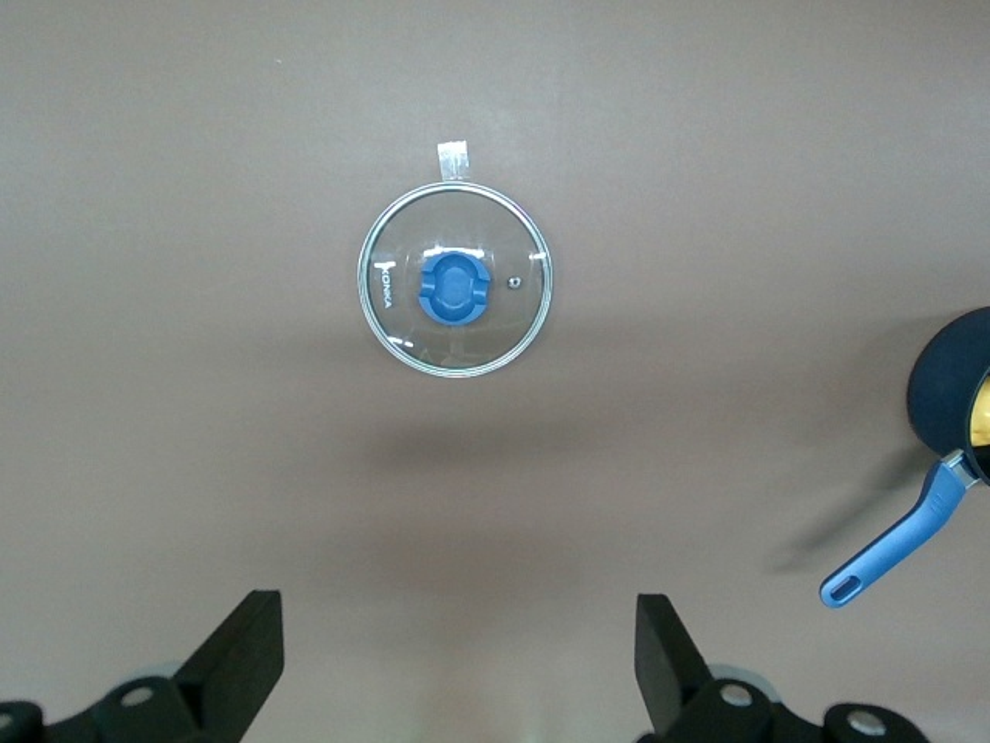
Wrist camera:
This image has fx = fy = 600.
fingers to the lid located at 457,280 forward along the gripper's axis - 0.333 m.
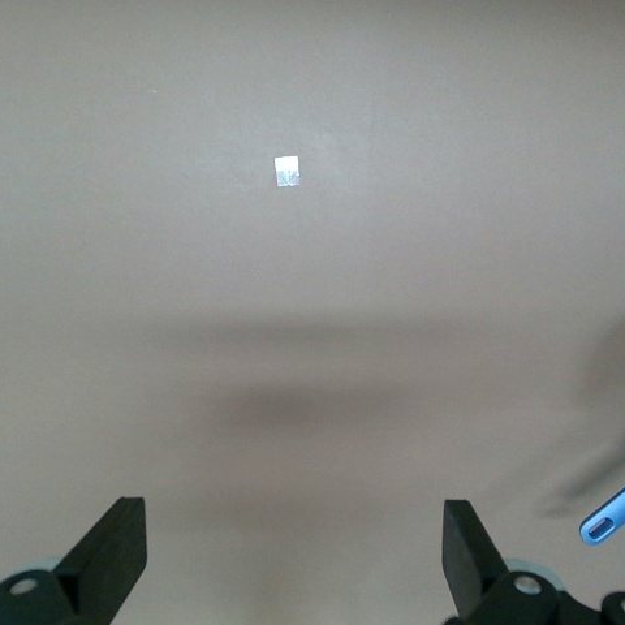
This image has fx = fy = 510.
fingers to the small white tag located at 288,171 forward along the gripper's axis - 0.395 m.
